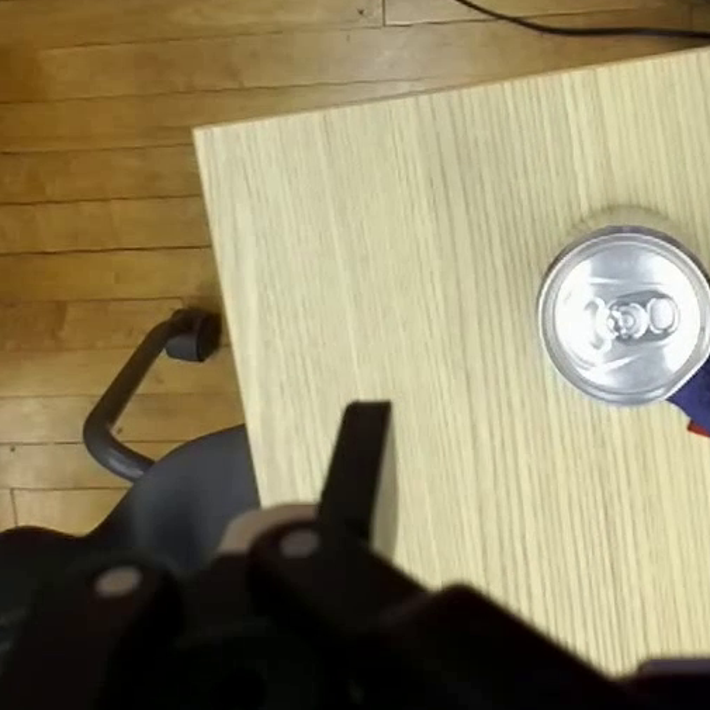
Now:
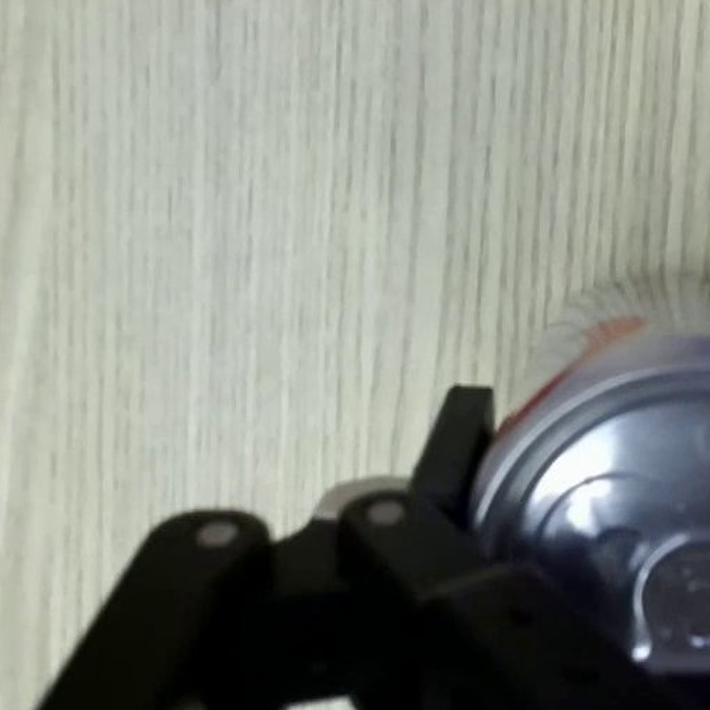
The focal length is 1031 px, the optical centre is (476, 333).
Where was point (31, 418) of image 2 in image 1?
[266, 368]
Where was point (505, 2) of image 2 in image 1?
[473, 98]
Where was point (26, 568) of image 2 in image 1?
[278, 449]
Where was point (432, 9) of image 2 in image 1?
[437, 109]
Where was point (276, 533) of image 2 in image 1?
[409, 400]
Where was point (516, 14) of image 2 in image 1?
[481, 104]
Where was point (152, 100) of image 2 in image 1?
[301, 186]
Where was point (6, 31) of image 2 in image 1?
[219, 166]
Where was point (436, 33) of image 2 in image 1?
[441, 122]
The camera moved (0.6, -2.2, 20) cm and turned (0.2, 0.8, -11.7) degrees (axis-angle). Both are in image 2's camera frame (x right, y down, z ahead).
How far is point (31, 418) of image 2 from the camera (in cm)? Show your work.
Same point in image 1: (266, 368)
Lens distortion: small
Corrected for the turn = (266, 368) rotated by (-0.2, -0.8, 11.7) degrees = (248, 327)
Parallax in x = 248 - 31 = 217 px
Pixels from centre = 248 - 476 = -228 px
Depth = (focal length * move right - pixels from centre * move ahead) / parallax = (1031 * 0.6 - (-228) * 20) / 217 = (618.6 - (-4560)) / 217 = 5178.6 / 217 = 23.9 cm
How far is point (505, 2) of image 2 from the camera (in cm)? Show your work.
Same point in image 1: (473, 98)
Lens distortion: small
Corrected for the turn = (473, 98) rotated by (-0.2, -0.8, 11.7) degrees = (506, 105)
Parallax in y = 105 - 2 = 103 px
Pixels from centre = 105 - 333 = -228 px
Depth = (focal length * move down - pixels from centre * move ahead) / parallax = (1031 * (-2.2) - (-228) * 20) / 103 = (-2268.2 - (-4560)) / 103 = 2291.8 / 103 = 22.3 cm
